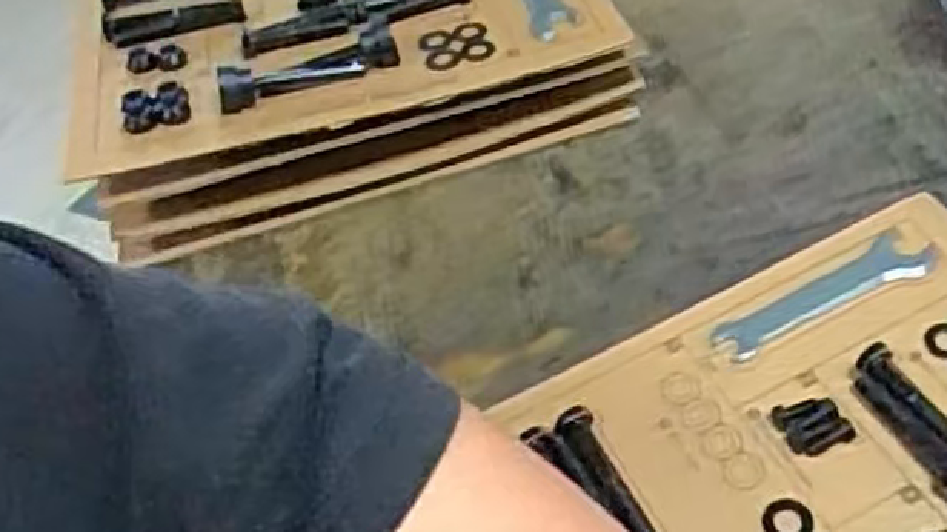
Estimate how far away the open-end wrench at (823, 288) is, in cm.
51.8
